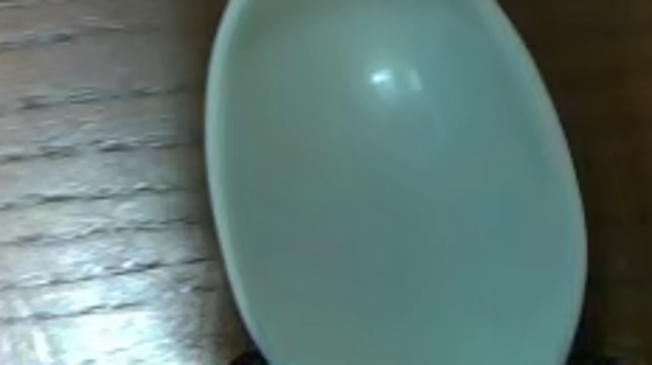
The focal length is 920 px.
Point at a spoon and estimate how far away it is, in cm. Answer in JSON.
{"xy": [394, 195], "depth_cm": 8.1}
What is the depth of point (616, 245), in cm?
9.4
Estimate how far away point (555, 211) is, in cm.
8.3
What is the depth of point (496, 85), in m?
0.080
